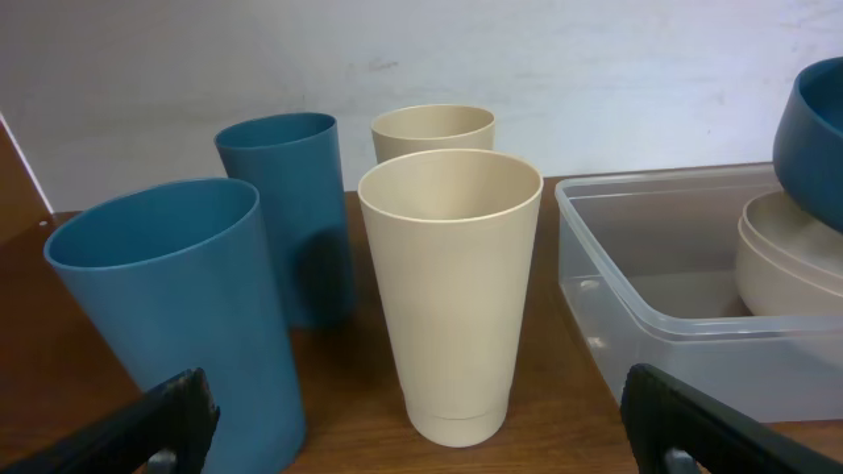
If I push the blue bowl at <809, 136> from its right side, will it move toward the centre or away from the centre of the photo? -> Toward the centre.
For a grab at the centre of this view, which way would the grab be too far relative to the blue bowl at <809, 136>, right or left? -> Left.
